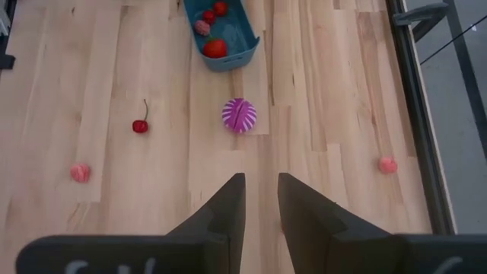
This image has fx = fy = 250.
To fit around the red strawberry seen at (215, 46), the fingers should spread 0.040 metres.
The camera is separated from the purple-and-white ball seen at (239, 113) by 0.388 metres.
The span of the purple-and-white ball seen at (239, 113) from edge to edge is 0.053 metres.
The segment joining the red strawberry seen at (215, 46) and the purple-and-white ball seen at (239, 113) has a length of 0.129 metres.
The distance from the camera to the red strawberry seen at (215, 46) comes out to 0.420 metres.
